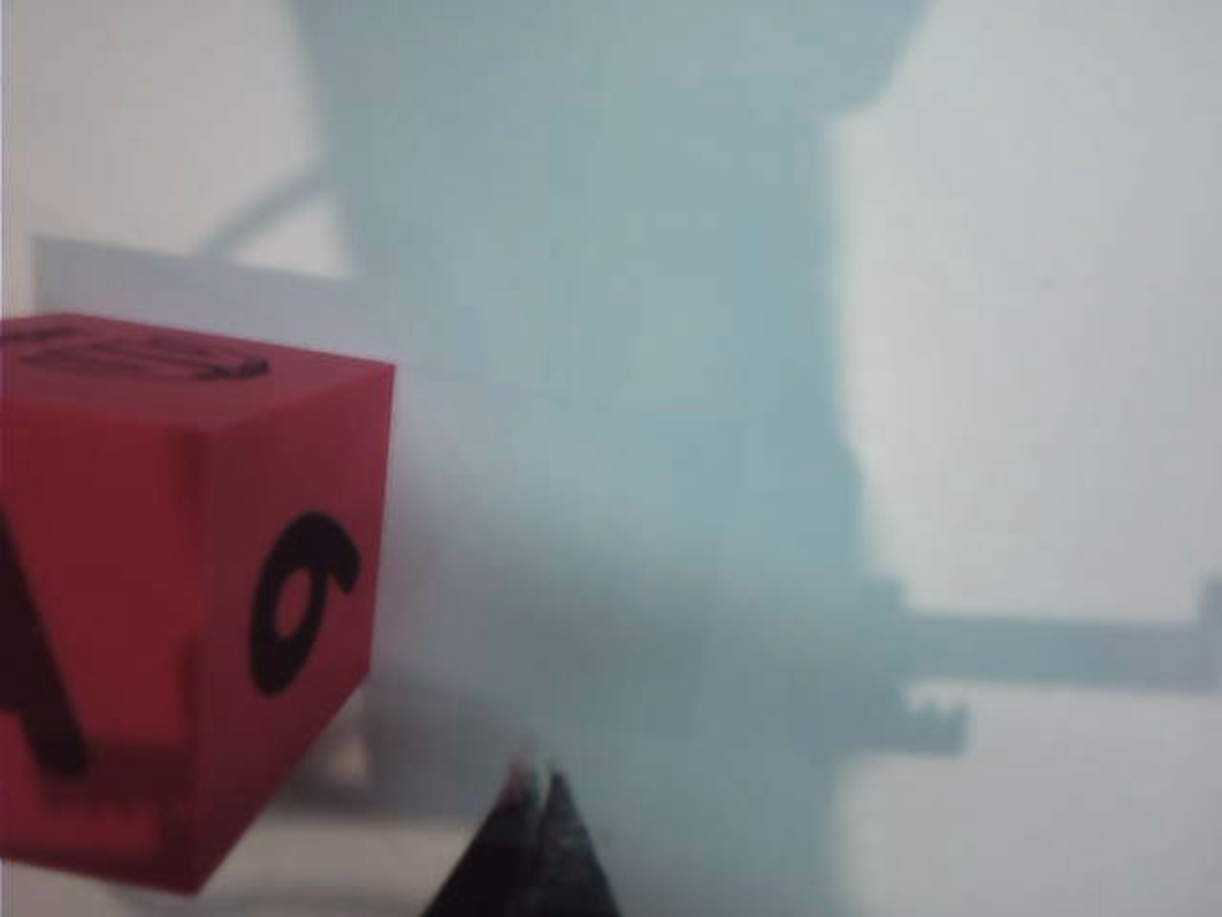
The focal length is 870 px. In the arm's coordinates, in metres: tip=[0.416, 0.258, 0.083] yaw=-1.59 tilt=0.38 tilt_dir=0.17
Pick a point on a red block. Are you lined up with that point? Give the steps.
Red block: pixel (193, 478)
Where the gripper would land: (589, 645)
Offset right in the picture ≈ -0.032 m
Offset up in the picture ≈ 0.036 m
Picture right, in the arm's axes = (cos(yaw), sin(yaw)) = (cos(-1.59), sin(-1.59)) = (-0.019, -1.000)
Picture up, in the arm's axes = (-sin(yaw), cos(yaw)) = (1.000, -0.019)
Move = offset right · picture right + offset up · picture up = -0.032 · (-0.019, -1.000) + 0.036 · (1.000, -0.019) = (0.037, 0.031) m
New position = tip + move = (0.416, 0.258) + (0.037, 0.031) = (0.453, 0.289) m
Length of the move = √(0.037² + 0.031²) = 0.048 m
Lined up (within 0.02 m)? 0.048 ≥ 0.02, so no
